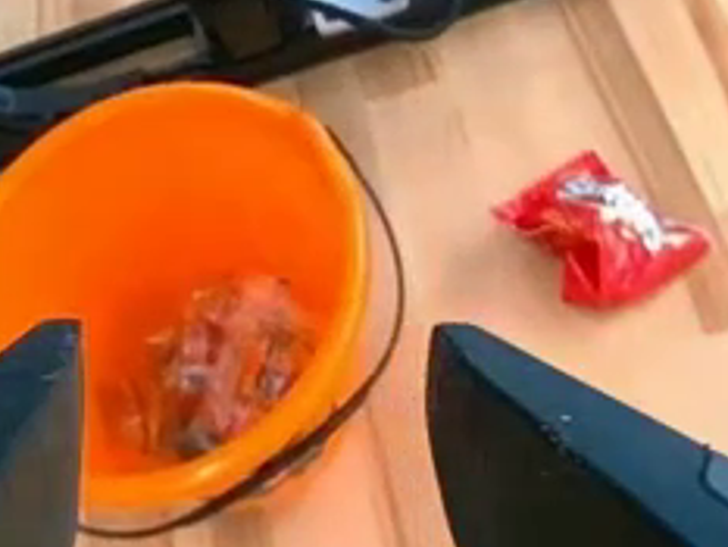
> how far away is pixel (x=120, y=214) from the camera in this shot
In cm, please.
43.4
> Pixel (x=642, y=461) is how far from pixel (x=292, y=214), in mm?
348
